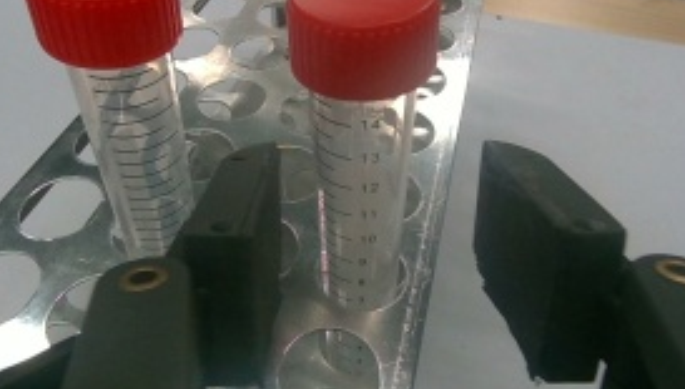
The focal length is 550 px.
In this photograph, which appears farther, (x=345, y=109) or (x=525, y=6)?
(x=525, y=6)

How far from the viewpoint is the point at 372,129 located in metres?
0.081

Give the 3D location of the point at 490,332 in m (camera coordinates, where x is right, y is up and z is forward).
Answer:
(0.051, -0.047, 0.188)

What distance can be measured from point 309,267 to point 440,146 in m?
0.052

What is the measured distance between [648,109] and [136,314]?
0.282 m

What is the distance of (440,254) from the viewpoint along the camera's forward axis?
20.9 cm

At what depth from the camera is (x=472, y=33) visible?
17.8 cm

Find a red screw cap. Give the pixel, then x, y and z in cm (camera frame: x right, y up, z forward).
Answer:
[362,36], at (0.3, 2.0, 6.8)

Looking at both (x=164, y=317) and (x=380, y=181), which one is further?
(x=380, y=181)

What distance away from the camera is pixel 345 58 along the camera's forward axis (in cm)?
7.0

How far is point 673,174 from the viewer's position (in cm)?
24.3

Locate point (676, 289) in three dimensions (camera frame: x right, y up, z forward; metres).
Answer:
(0.041, -0.012, 0.067)

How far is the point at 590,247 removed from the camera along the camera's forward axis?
7.2 cm

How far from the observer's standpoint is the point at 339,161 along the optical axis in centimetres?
8.7

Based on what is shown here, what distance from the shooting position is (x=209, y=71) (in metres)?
0.160

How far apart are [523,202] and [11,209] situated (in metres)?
0.111

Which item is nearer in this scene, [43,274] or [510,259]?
[510,259]

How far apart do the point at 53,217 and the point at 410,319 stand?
168 mm
